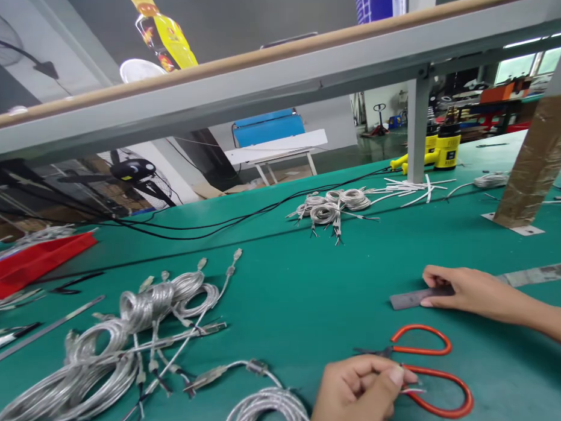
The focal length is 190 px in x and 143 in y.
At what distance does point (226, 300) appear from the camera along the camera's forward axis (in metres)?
0.41

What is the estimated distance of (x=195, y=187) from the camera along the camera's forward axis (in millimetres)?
3212

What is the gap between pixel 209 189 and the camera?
3.30m

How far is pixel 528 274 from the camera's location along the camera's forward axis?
0.23 meters

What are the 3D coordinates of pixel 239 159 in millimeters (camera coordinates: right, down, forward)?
(-512, -899, 2612)

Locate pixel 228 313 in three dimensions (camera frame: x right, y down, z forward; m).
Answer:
(-0.092, 0.253, 0.374)

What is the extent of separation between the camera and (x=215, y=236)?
699 mm

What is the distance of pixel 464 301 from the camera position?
0.676 ft

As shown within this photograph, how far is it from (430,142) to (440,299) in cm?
82.9

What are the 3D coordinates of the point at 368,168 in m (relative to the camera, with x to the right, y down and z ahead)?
(0.468, -0.299, 0.934)

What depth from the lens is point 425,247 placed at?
0.35 meters

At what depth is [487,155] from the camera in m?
0.69

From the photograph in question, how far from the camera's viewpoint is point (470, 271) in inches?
8.69
